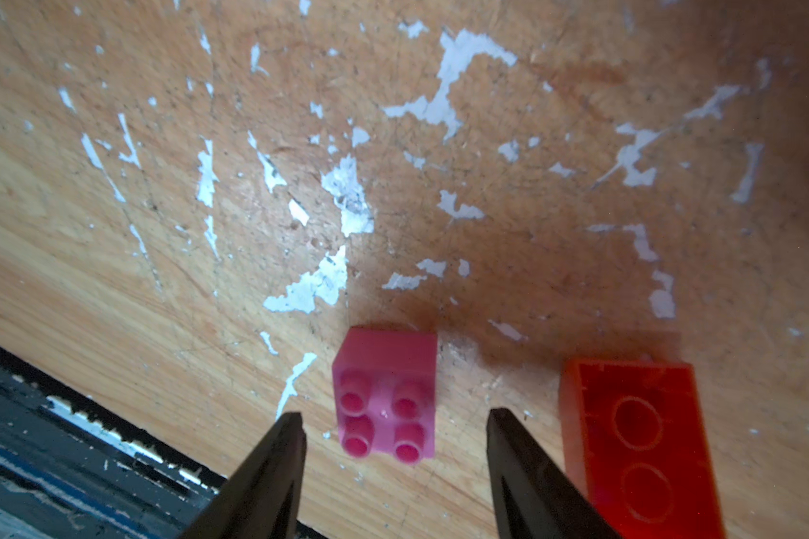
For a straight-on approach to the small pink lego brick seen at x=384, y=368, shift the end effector 0.4 cm left and 1.5 cm up.
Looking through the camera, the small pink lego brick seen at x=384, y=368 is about 9.5 cm away.
